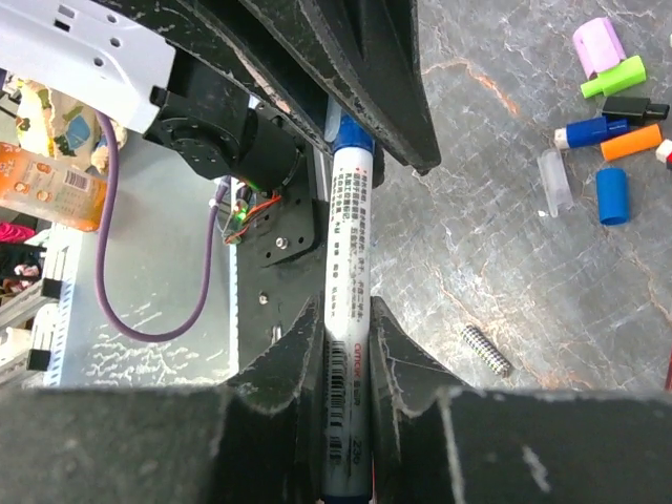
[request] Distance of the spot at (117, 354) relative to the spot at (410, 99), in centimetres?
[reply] around 52.6 centimetres
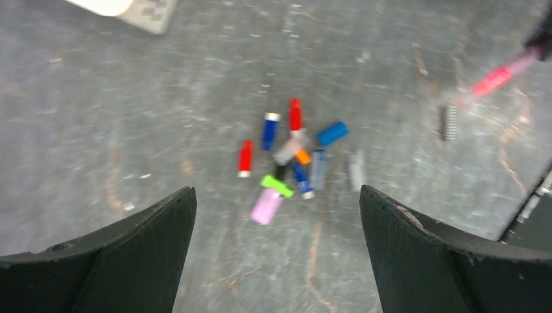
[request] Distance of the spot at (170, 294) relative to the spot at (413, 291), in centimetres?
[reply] around 9.2 centimetres
